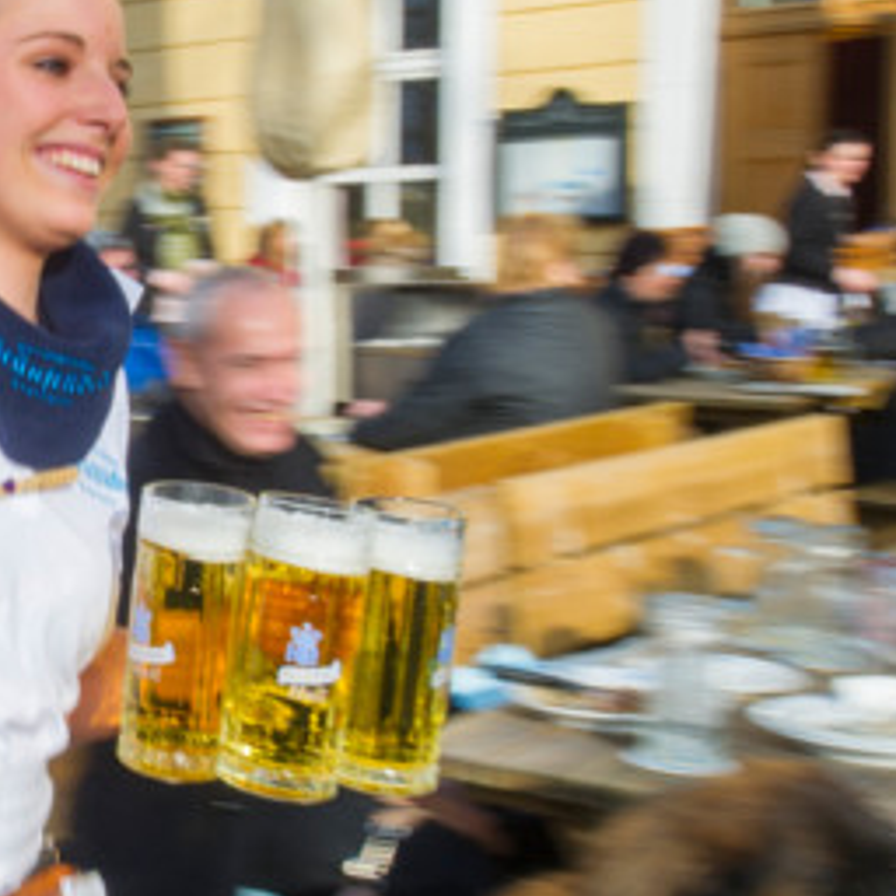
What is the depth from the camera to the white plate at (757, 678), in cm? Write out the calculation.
Edges: (704, 666), (810, 681)
True size parallel to the image plane ≈ 17.5 cm
Size in pixels = √((810 − 704)² + (681 − 666)²) = 107 px
Focal length ≈ 1780 px
Distance = focal length × true size / size in pixels = 1780 × 17.5 / 107 = 291.1 cm
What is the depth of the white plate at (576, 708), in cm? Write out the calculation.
Edges: (508, 704), (645, 713)
True size parallel to the image plane ≈ 20.8 cm
Size in pixels = √((645 − 508)² + (713 − 704)²) = 137 px
Distance = focal length × true size / size in pixels = 1780 × 20.8 / 137 = 270.2 cm
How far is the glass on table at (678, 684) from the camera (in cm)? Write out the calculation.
Edges: (678, 593), (678, 776)
True size parallel to the image plane ≈ 25.8 cm
Size in pixels = 776 − 593 = 183 px
Distance = focal length × true size / size in pixels = 1780 × 25.8 / 183 = 251.0 cm
